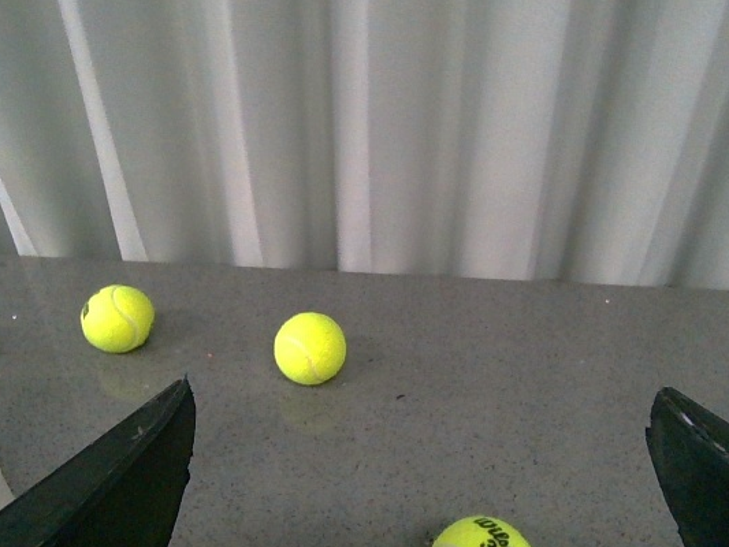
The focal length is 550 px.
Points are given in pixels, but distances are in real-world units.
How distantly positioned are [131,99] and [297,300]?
0.305 m

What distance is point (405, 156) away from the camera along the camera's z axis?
2.129ft

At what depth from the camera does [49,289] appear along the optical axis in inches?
27.02

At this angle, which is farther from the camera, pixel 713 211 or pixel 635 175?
pixel 713 211

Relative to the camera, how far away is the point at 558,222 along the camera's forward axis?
70.6 centimetres

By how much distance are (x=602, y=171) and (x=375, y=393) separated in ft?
1.306

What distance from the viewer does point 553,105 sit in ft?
1.923

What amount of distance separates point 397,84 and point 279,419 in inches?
14.65

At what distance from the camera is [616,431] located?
1.555ft

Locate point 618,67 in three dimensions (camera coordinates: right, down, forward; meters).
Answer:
(0.285, -0.231, 0.605)

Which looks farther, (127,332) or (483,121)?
(483,121)

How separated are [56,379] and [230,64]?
36.9 cm

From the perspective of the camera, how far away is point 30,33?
0.629m

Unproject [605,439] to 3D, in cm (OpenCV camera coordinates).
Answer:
(20.8, 14.4, 46.6)

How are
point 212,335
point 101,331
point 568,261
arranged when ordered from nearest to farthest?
point 101,331 → point 212,335 → point 568,261

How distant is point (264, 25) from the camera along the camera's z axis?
22.79 inches

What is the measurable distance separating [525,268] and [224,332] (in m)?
0.386

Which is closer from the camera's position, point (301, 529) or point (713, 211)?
point (301, 529)

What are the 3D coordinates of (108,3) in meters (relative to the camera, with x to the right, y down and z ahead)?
(-0.272, -0.287, 0.577)

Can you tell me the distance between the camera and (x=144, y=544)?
8.2cm

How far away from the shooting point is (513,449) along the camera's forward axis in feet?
1.496

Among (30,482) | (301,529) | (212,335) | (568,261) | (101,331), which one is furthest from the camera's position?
(568,261)

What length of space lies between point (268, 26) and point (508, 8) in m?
0.250
